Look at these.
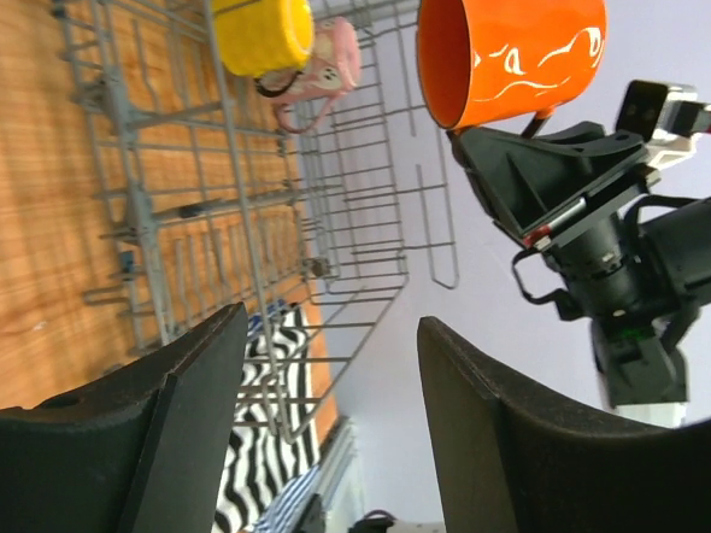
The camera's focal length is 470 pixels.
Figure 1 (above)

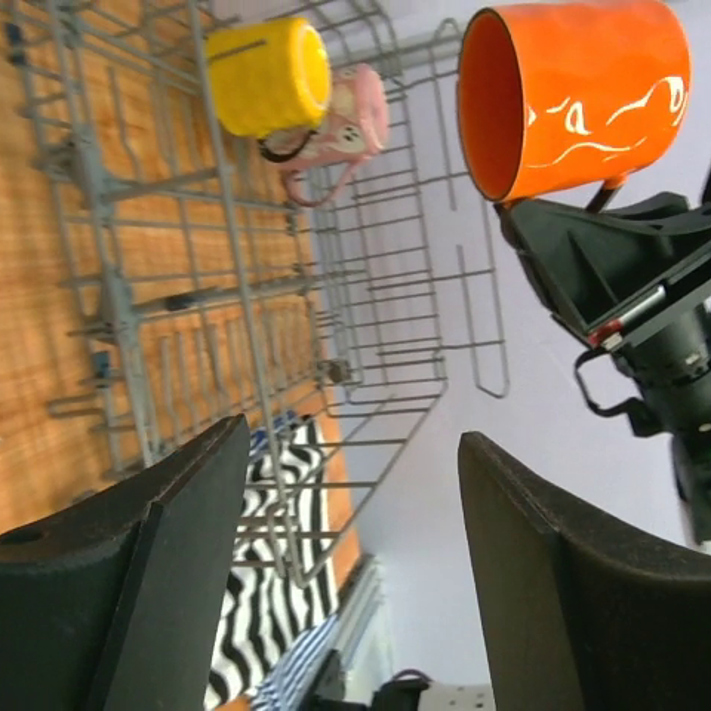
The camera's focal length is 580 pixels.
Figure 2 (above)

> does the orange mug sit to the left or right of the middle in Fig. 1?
right
